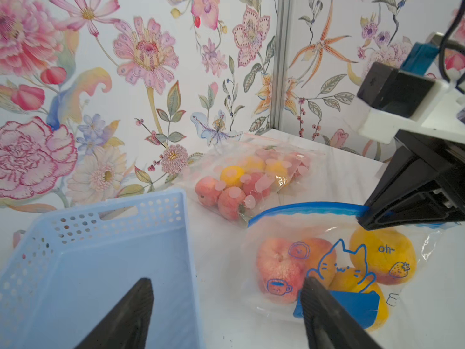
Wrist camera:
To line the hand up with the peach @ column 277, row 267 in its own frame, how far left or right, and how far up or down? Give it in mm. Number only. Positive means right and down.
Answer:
(52, 97)
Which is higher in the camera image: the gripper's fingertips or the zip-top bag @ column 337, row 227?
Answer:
the zip-top bag @ column 337, row 227
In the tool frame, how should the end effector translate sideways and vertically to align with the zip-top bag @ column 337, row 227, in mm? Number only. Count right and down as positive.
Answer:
(107, 54)
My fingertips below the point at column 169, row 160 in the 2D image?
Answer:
yes
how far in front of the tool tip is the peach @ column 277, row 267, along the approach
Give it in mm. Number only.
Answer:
93
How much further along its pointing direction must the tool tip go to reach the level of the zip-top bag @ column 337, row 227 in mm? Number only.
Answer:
100
